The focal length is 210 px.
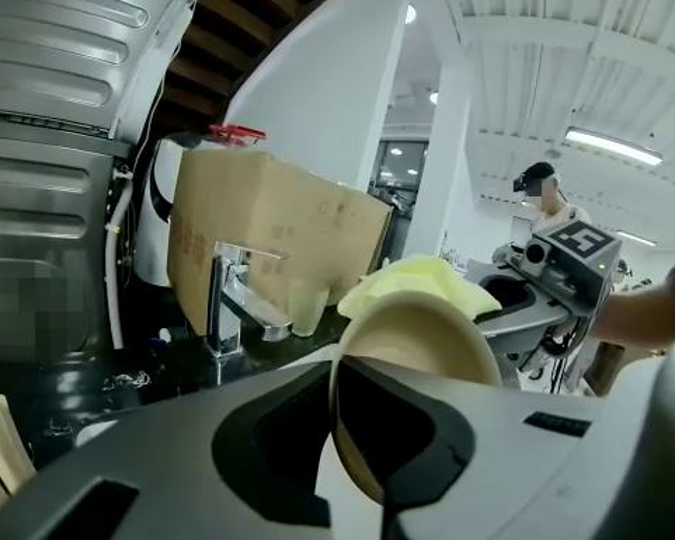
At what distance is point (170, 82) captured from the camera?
3.286 feet

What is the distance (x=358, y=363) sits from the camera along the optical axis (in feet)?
0.331

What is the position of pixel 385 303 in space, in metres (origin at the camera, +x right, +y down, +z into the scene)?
(0.030, 0.021, 0.132)

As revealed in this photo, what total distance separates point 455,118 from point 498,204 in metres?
4.121

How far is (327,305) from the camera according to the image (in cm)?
62.3

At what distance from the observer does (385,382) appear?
0.081 meters

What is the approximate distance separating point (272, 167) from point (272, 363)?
1.040 feet

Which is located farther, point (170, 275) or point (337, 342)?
point (170, 275)

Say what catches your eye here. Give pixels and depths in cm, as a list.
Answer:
- faucet (233, 298): 24.8 cm
- bowl (421, 340): 14.7 cm

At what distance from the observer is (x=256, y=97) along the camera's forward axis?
4.247 ft

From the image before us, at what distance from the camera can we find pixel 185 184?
1.590 ft

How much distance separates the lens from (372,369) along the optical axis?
0.094 metres

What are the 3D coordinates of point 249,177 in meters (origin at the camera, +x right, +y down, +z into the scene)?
(-0.151, -0.155, 0.322)

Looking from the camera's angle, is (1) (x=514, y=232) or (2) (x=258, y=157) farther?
(1) (x=514, y=232)

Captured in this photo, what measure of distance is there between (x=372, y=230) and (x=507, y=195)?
17.437ft

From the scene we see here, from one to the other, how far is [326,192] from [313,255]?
0.149 meters

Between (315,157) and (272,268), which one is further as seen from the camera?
(315,157)

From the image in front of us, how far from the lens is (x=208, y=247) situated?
40.7 centimetres
